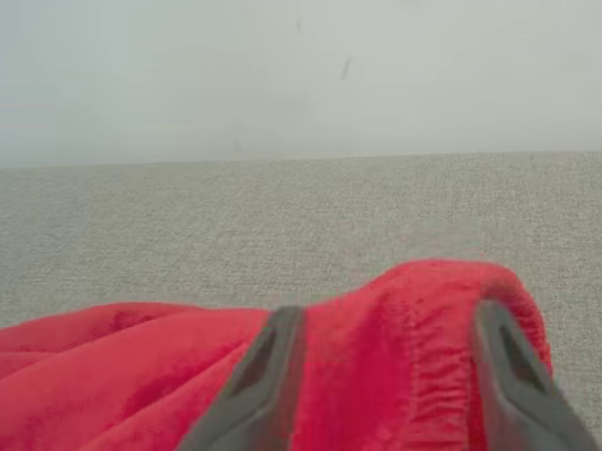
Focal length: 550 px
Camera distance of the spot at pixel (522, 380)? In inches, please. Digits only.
3.2
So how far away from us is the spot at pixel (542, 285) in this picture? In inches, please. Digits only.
8.2
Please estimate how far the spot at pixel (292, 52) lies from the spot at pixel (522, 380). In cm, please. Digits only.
43.1
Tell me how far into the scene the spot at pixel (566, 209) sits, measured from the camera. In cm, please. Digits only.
25.2
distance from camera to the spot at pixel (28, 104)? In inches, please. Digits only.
23.0
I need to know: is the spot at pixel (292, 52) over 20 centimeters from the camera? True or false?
true
